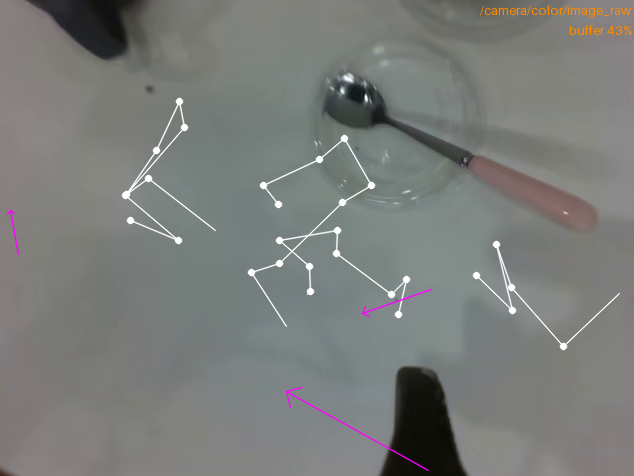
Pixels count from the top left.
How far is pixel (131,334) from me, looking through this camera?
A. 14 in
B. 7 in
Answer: A
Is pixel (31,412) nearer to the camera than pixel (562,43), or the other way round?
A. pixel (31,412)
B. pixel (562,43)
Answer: B
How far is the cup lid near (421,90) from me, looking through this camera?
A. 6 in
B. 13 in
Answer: B
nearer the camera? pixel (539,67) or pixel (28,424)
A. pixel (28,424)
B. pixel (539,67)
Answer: B
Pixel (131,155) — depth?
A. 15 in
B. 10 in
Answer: A
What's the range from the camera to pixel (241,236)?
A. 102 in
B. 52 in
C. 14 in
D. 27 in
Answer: C
